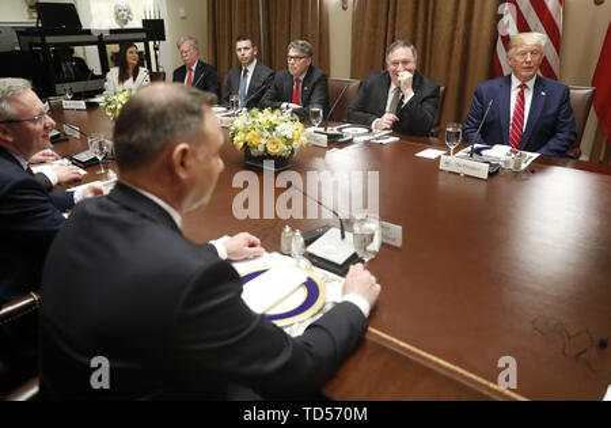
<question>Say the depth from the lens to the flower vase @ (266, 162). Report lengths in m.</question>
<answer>2.435 meters</answer>
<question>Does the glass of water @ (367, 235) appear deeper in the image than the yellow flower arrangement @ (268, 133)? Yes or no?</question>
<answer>No</answer>
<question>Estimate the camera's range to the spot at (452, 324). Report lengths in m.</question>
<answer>1.506 meters</answer>
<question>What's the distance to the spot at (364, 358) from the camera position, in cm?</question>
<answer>142.7 centimeters</answer>
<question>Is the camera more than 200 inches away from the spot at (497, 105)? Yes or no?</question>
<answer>No</answer>
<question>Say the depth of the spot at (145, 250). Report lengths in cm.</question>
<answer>128.0 centimeters</answer>
